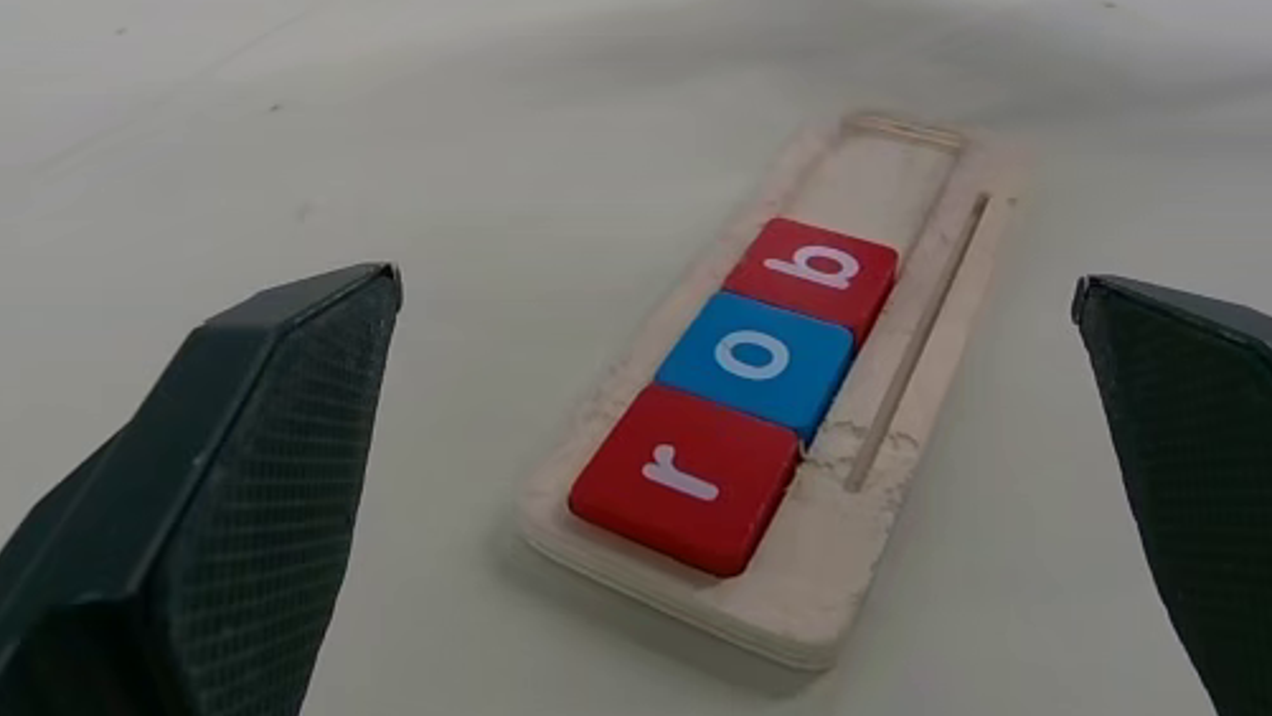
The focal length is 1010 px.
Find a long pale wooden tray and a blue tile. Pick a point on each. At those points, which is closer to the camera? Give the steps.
Long pale wooden tray: at (927, 189), depth ≈ 25.5 cm
Blue tile: at (757, 359), depth ≈ 18.8 cm
Depths: 18.8 < 25.5
Closer to the camera: blue tile
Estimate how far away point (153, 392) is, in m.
0.069
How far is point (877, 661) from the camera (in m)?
0.157
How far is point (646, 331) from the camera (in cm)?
20.8
